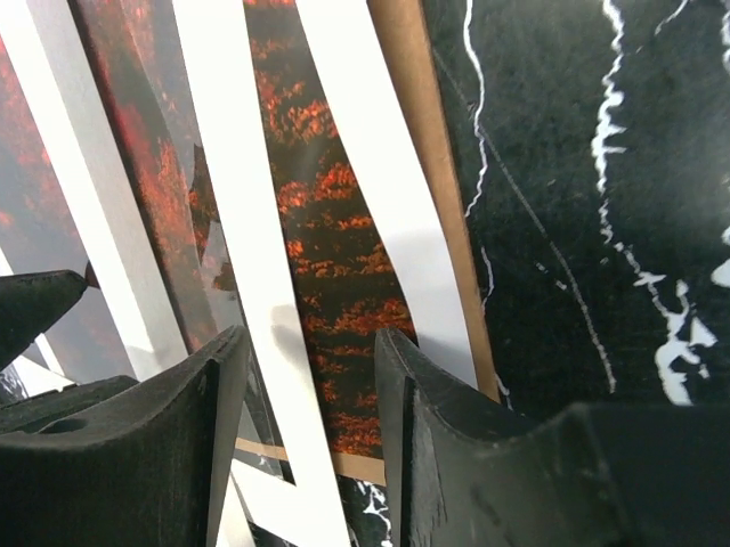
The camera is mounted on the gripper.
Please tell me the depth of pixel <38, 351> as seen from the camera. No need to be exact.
approx. 12 inches
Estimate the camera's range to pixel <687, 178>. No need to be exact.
approx. 4 inches
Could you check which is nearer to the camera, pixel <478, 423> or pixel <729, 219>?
pixel <478, 423>
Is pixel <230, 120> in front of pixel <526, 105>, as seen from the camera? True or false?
false
